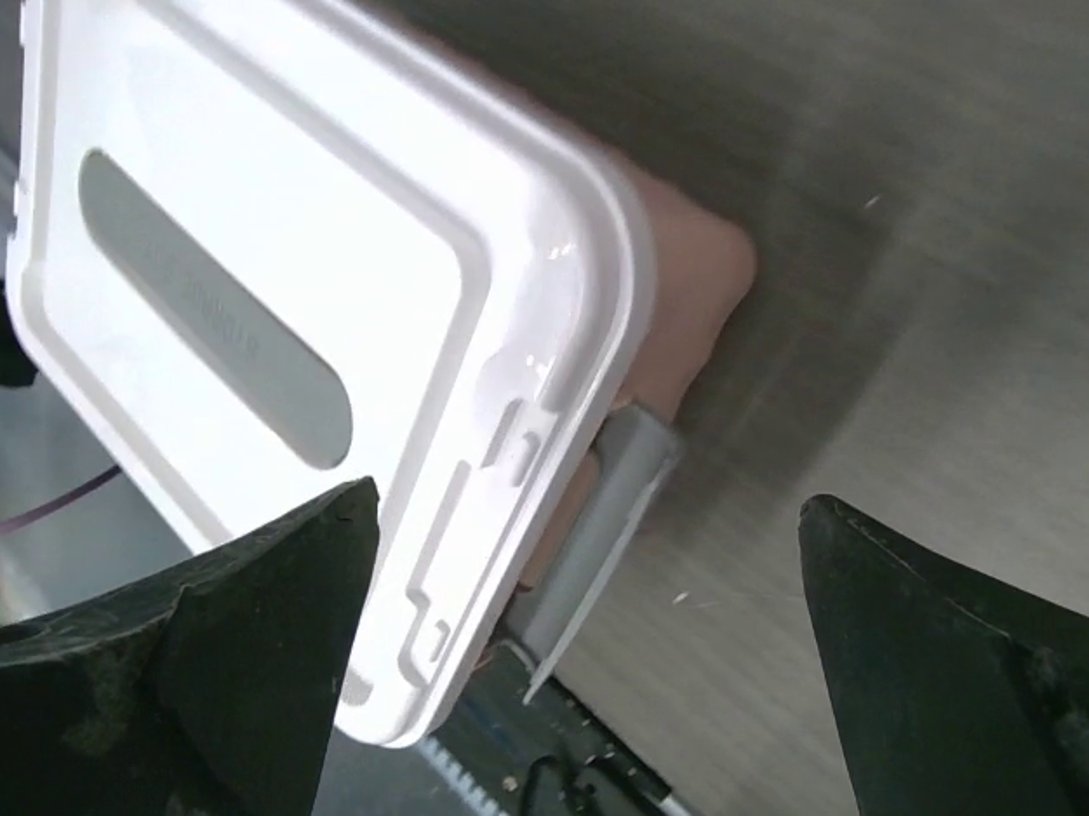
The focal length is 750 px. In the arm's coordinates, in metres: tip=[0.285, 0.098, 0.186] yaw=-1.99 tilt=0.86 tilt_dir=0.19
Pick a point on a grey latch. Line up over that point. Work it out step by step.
Grey latch: at (641, 444)
Spot straight below the gripper: (843, 383)
Gap right in the picture ≈ -0.023 m
Gap up in the picture ≈ -0.004 m
Picture right, in the arm's axes = (cos(yaw), sin(yaw)) = (cos(-1.99), sin(-1.99)) = (-0.407, -0.913)
Picture up, in the arm's axes = (-sin(yaw), cos(yaw)) = (0.913, -0.407)
Move = gap right × picture right + gap up × picture up = -0.023 × (-0.407, -0.913) + (-0.004) × (0.913, -0.407) = (0.006, 0.023) m
New position = tip + move = (0.285, 0.098) + (0.006, 0.023) = (0.291, 0.121) m
Length of the move = √(0.006² + 0.023²) = 0.024 m
Lined up before moving (within 0.02 m)? 0.024 ≥ 0.02, so no
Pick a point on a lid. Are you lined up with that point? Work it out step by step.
Lid: at (333, 260)
Spot straight below the gripper: (843, 383)
Gap right in the picture ≈ -0.100 m
Gap up in the picture ≈ 0.046 m
Picture right, in the arm's axes = (cos(yaw), sin(yaw)) = (cos(-1.99), sin(-1.99)) = (-0.407, -0.913)
Picture up, in the arm's axes = (-sin(yaw), cos(yaw)) = (0.913, -0.407)
Move = gap right × picture right + gap up × picture up = -0.100 × (-0.407, -0.913) + 0.046 × (0.913, -0.407) = (0.083, 0.073) m
New position = tip + move = (0.285, 0.098) + (0.083, 0.073) = (0.368, 0.171) m
Length of the move = √(0.083² + 0.073²) = 0.111 m
Lined up (within 0.02 m)? 0.111 ≥ 0.02, so no
